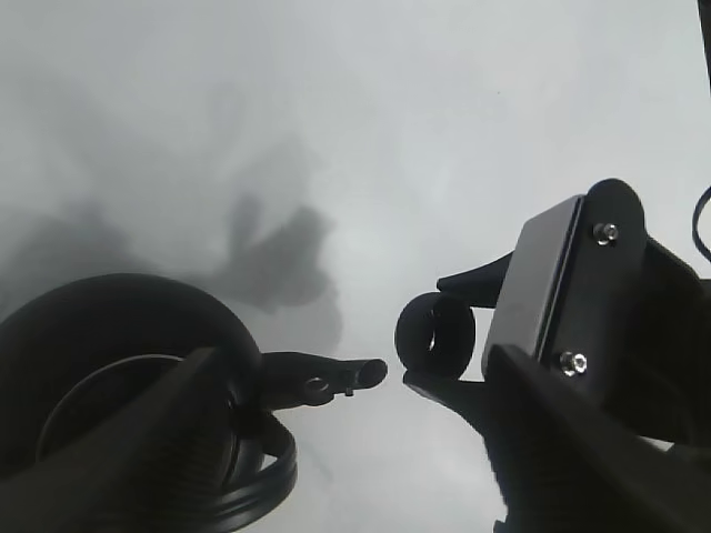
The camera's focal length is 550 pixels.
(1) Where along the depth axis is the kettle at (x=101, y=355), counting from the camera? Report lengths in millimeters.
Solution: Looks like 219 mm.
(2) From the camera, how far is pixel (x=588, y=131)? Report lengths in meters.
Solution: 0.516 m or so.
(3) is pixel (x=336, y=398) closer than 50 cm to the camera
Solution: yes
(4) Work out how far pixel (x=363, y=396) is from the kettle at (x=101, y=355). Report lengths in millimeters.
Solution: Approximately 199 mm.
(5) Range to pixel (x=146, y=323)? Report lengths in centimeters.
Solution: It's roughly 23.3 cm from the lens.
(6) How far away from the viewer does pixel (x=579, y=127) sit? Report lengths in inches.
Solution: Pixel (x=579, y=127) sits about 20.0 in away.
